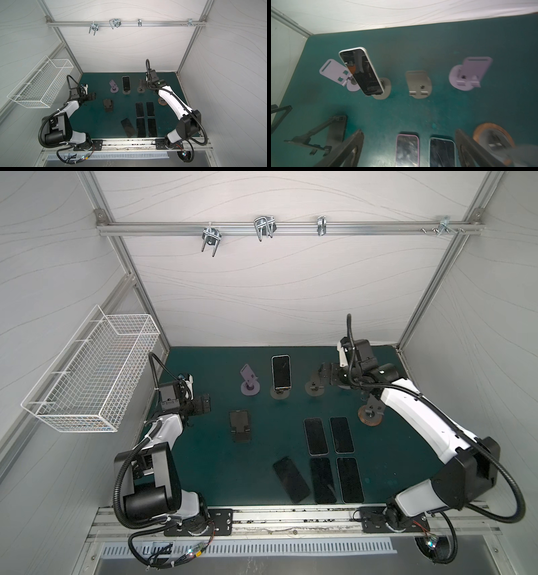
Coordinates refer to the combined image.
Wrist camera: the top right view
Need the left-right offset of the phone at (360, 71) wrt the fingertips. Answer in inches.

left 5.0

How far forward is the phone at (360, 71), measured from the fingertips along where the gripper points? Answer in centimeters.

17.9

